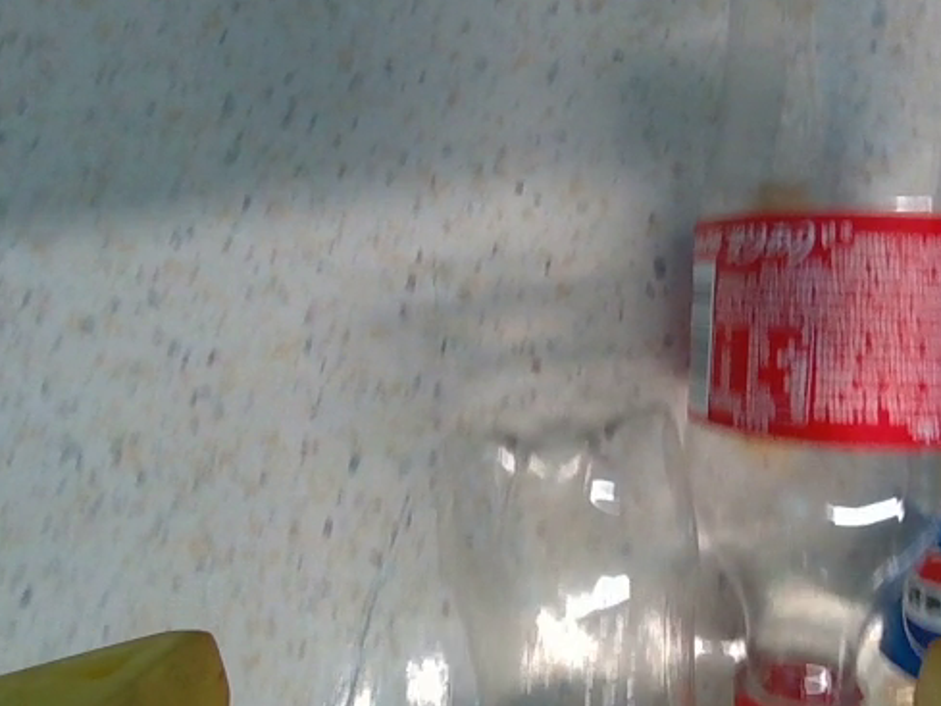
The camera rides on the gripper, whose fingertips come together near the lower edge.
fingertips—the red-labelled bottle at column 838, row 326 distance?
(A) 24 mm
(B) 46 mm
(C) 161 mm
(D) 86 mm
D

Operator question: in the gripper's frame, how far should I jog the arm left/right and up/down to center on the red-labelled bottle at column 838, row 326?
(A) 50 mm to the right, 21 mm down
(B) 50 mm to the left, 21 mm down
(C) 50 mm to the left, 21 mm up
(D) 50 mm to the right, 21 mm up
D

